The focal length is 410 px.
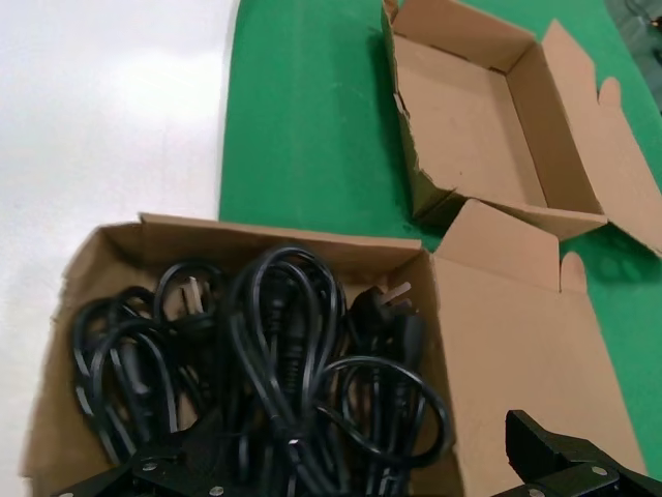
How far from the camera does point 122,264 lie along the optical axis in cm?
24.2

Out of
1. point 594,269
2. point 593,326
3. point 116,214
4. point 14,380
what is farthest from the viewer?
point 594,269

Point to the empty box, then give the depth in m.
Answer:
[481,123], 0.453 m

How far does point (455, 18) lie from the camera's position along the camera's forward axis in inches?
17.46

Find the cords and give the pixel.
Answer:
(280, 353)

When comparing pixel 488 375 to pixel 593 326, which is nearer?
pixel 488 375

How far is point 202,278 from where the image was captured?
9.84 inches

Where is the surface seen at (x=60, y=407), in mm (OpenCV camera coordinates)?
(-127, 73, 186)

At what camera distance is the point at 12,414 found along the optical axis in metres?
0.205

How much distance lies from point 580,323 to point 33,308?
426 millimetres

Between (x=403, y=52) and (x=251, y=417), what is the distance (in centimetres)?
40.6

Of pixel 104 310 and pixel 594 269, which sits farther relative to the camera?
pixel 594 269

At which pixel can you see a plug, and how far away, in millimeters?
(385, 302), 274 millimeters

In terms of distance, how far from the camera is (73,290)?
0.674ft

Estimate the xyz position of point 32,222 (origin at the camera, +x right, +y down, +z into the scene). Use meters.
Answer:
(-0.183, -0.018, 0.244)

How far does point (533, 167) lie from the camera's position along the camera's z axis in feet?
1.505

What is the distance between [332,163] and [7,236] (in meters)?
0.232

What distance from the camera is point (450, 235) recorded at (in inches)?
11.30

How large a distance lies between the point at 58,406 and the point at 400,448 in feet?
0.590

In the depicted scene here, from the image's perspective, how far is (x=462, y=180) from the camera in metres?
0.402
